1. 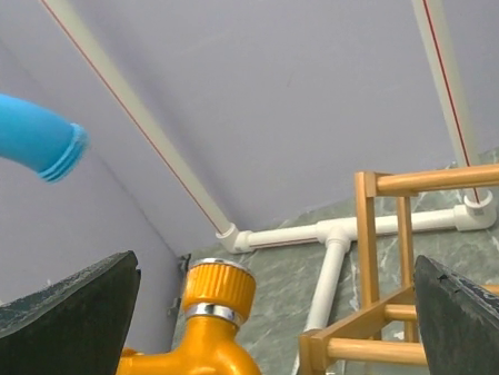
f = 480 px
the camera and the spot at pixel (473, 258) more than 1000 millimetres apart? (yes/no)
no
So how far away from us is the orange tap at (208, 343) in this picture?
The camera sees the orange tap at (208, 343) at a depth of 241 millimetres.
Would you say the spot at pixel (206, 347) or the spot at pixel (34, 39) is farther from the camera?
For the spot at pixel (206, 347) versus the spot at pixel (34, 39), the deeper object is the spot at pixel (34, 39).
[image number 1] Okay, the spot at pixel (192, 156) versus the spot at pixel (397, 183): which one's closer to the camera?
Comparing the spot at pixel (192, 156) with the spot at pixel (397, 183), the nearer to the camera is the spot at pixel (397, 183).
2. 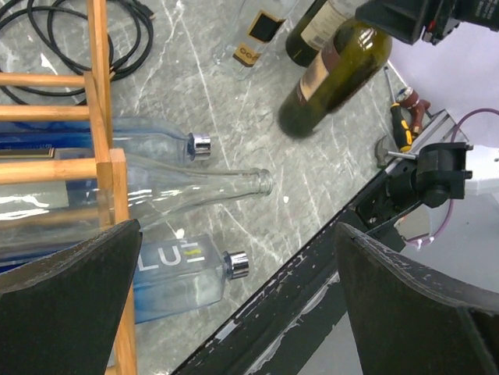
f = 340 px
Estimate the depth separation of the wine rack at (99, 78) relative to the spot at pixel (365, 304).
Along the optical axis, the wine rack at (99, 78) is offset behind the spot at pixel (365, 304) by 162 millimetres.
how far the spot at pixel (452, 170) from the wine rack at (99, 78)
The segment joining the spot at pixel (452, 170) and the wine rack at (99, 78) has a length of 470 millimetres.
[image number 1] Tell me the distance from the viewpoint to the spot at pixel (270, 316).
Along the camera's viewing axis, the spot at pixel (270, 316) is 643 millimetres out.
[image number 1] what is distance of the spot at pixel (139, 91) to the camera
Measured from the camera, the spot at pixel (139, 91) is 691 millimetres away.
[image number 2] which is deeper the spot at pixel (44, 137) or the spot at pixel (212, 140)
For the spot at pixel (44, 137) versus the spot at pixel (212, 140), the deeper object is the spot at pixel (212, 140).
